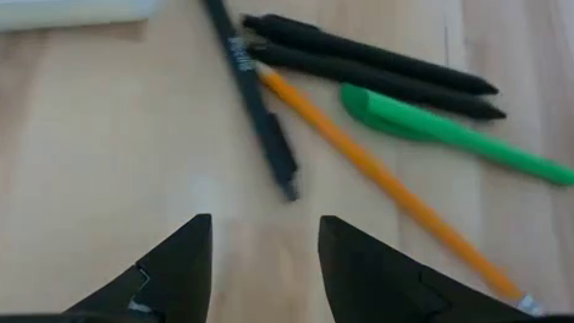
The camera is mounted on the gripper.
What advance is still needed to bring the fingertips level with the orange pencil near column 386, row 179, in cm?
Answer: 7.7
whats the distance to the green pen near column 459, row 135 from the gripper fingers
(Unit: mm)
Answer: 137
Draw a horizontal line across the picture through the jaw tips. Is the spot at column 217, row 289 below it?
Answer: yes
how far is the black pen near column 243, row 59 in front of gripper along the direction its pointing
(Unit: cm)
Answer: 9.7
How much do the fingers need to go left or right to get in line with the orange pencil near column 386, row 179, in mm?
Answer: right: 63
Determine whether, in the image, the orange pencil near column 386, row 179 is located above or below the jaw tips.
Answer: above
